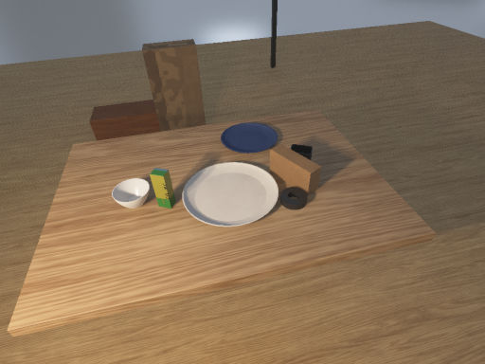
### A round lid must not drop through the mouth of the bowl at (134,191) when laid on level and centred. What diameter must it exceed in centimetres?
9

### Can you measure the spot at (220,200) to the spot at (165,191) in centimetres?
15

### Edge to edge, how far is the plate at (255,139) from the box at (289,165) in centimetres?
8

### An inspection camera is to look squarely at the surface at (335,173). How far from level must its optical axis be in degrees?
90

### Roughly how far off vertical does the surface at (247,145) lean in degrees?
89

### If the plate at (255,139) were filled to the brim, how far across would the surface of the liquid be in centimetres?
19

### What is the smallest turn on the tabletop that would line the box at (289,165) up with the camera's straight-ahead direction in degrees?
38

